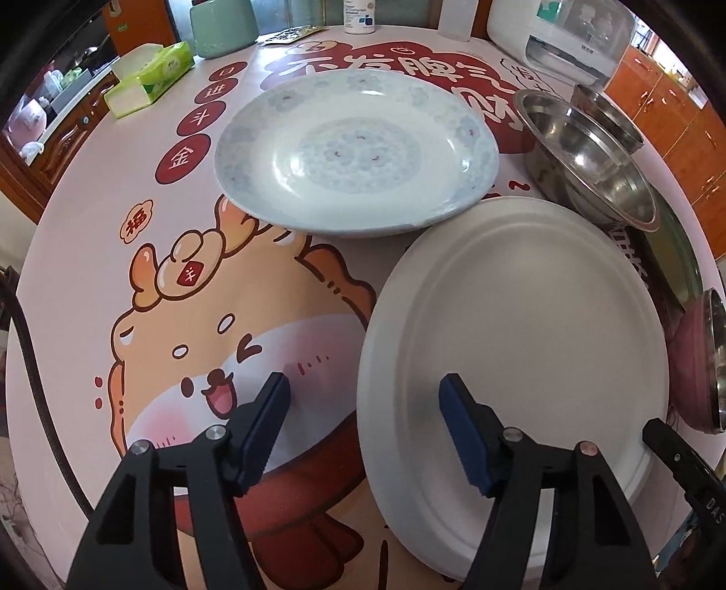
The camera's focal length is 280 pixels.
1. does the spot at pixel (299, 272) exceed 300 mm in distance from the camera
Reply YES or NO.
NO
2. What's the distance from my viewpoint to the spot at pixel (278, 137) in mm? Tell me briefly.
The camera is 168 mm from the spot at pixel (278, 137).
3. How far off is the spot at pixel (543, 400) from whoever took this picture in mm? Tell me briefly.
Its depth is about 122 mm.
